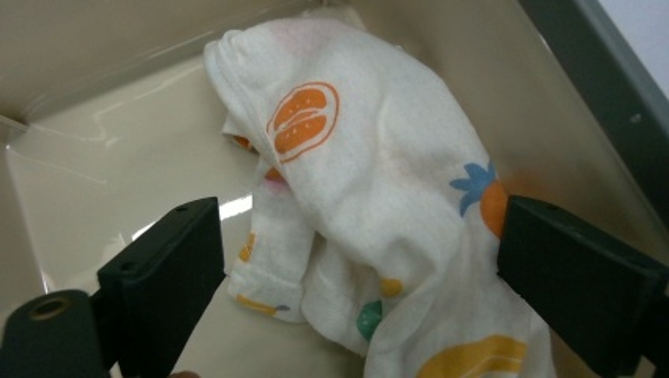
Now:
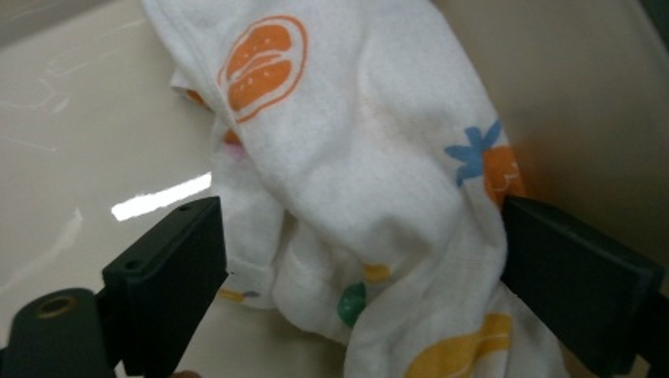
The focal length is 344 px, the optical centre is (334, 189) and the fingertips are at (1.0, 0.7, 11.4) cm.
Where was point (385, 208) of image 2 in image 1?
[398, 231]
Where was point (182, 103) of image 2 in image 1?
[228, 146]
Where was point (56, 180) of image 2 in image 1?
[103, 209]
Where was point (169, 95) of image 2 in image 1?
[218, 140]
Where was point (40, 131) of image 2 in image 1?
[94, 166]
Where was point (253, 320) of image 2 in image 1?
[286, 333]
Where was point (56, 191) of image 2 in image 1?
[102, 218]
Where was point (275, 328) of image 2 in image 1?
[304, 340]
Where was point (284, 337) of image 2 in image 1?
[312, 349]
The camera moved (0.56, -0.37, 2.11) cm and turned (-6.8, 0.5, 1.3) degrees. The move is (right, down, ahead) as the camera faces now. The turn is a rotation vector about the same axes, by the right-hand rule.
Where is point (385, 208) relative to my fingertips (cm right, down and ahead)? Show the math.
Match in image 1: (398, 231)
Lens distortion: small
With the camera's turn undone = (398, 231) rotated by (6.8, -0.5, -1.3) degrees = (395, 189)
Disparity in y = 189 - 208 = -19 px
Pixels from centre = 189 - 189 = 0 px
Depth = (focal length * move down - pixels from centre * move ahead) / disparity = (344 * (-0.37) - 0 * 2.11) / (-19) = (-127.28 - 0) / (-19) = -127.28 / (-19) = 6.7 cm
Right of the camera = (x - centre x) * depth / focal length = (385 - 334) * 6.7 / 344 = 1.0 cm
Down from the camera = (y - centre y) * depth / focal length = (208 - 189) * 6.7 / 344 = 0.4 cm
From the fingertips = (right, down, depth) - fingertips = (1.0, 0.4, 6.7) - (1.0, 0.7, 11.4) = (0.0, -0.3, -4.7) cm
Between the fingers? maybe
